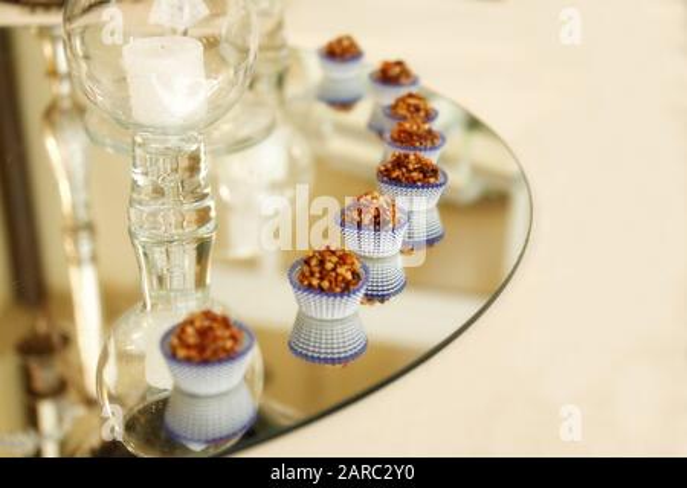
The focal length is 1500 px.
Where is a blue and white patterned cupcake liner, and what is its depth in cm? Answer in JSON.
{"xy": [211, 369], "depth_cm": 70.7}
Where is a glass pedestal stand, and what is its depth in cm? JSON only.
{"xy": [165, 302], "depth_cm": 79.8}
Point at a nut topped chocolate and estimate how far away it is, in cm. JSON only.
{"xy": [205, 339], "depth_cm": 70.7}
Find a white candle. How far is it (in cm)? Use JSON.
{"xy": [165, 80], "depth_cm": 85.3}
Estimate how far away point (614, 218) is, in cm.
97.7
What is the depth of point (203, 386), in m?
0.717
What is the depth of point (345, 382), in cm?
74.8
